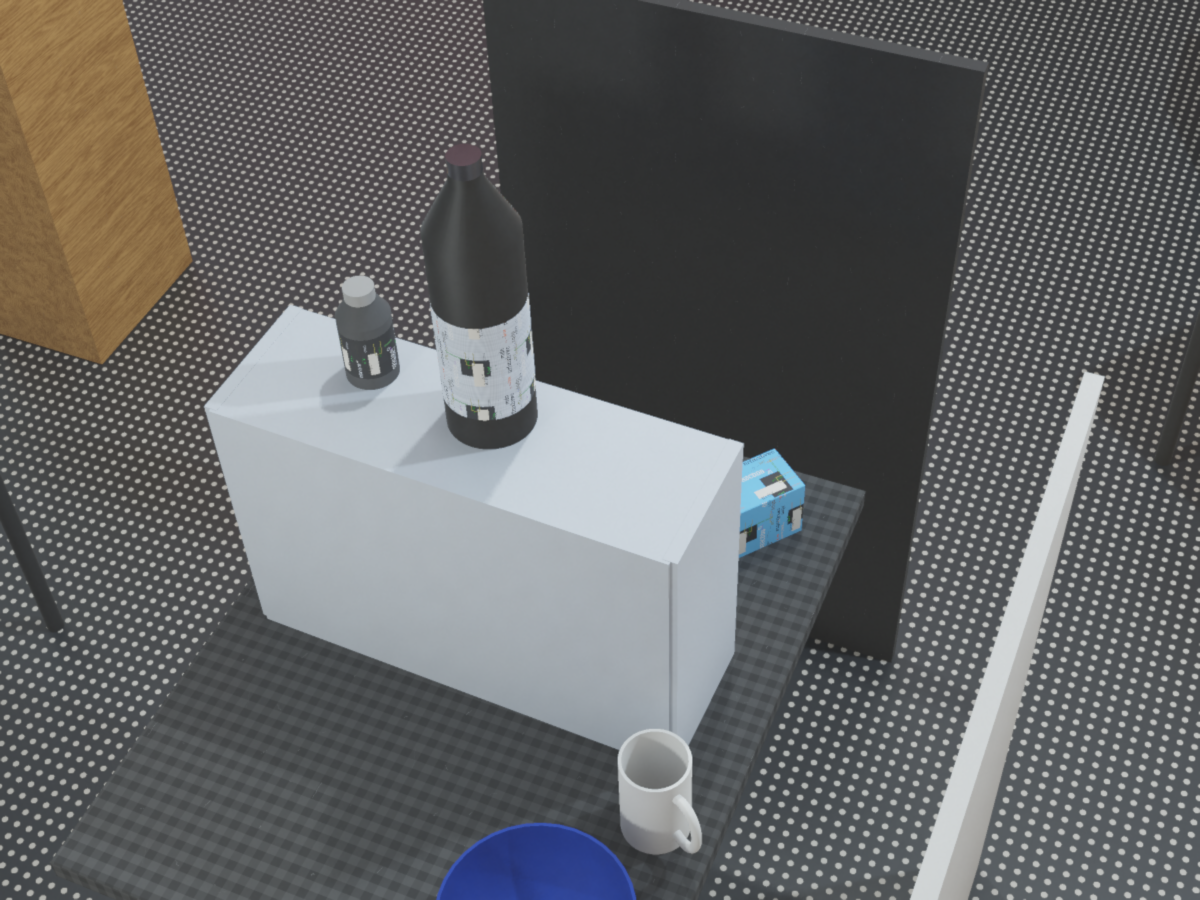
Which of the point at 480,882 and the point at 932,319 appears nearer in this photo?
the point at 480,882

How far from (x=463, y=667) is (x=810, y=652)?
1.077 metres

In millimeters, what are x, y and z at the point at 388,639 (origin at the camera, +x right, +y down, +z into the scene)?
(-224, 201, 1822)

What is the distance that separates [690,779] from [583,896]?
15.3 cm

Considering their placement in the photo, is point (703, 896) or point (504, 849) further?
point (703, 896)

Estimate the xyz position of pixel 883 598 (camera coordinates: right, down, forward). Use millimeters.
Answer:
(434, 228, 2631)

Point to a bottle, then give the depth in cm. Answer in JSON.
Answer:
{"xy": [366, 336], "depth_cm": 162.4}

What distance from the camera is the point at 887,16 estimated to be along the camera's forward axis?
13.037 feet

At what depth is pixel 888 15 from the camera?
156.55 inches

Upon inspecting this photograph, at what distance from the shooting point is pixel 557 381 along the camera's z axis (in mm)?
2581

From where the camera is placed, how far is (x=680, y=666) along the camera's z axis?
164.0 cm

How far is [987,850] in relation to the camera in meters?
2.504

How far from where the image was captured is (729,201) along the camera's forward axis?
86.53 inches

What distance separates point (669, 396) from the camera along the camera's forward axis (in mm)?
2504

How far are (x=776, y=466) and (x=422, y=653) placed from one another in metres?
0.449

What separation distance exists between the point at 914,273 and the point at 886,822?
0.863m

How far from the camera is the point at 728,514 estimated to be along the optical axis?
1.640 metres

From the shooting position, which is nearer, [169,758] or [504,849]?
[504,849]
